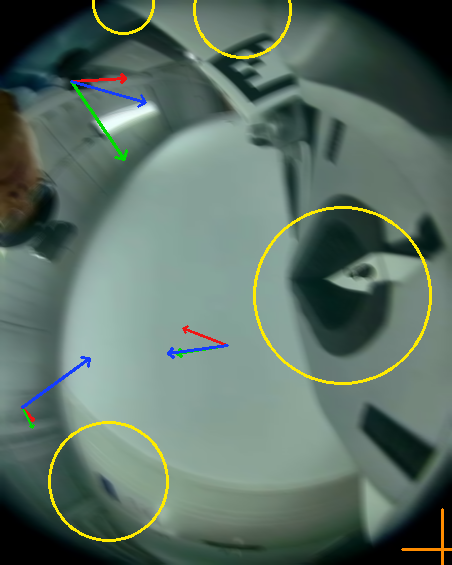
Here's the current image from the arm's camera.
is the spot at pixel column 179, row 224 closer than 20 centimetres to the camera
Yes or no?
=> No.
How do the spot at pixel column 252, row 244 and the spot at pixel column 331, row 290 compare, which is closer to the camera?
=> The spot at pixel column 331, row 290.
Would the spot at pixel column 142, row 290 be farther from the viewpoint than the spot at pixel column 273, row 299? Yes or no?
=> Yes.
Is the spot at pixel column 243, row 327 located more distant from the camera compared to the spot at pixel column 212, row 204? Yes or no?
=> No.
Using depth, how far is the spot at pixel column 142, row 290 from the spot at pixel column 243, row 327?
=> About 31.4 centimetres.
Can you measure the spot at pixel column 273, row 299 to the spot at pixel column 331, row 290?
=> About 21.3 centimetres.
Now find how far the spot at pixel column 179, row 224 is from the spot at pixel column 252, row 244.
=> About 27.0 centimetres.
